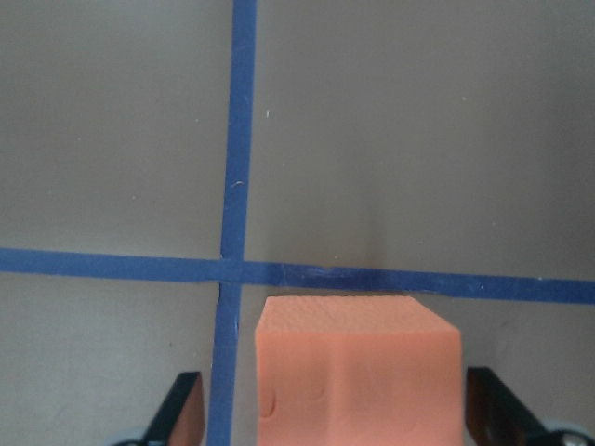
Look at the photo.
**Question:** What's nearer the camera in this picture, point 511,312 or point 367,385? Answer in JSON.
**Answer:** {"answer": "point 367,385"}

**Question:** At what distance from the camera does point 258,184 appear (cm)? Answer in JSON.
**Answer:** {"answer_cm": 17.9}

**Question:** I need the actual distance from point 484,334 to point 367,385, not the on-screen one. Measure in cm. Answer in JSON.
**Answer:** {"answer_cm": 8.2}

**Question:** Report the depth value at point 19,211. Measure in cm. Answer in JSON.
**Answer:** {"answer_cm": 18.0}

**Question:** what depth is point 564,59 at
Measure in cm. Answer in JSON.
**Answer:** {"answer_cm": 17.8}

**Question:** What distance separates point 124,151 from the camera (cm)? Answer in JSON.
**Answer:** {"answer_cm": 18.0}

